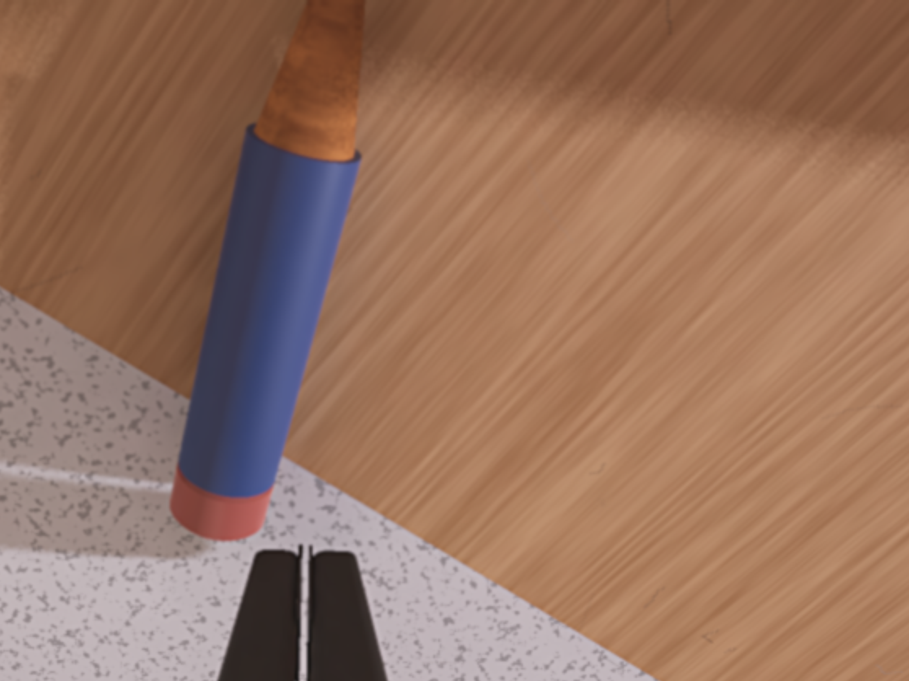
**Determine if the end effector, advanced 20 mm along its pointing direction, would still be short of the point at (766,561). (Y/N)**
N

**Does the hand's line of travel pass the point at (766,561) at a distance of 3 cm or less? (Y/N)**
N

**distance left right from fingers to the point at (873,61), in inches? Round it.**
Right 3 in

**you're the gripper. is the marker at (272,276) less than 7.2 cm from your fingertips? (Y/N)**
Y

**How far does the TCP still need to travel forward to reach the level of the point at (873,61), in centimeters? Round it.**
1 cm

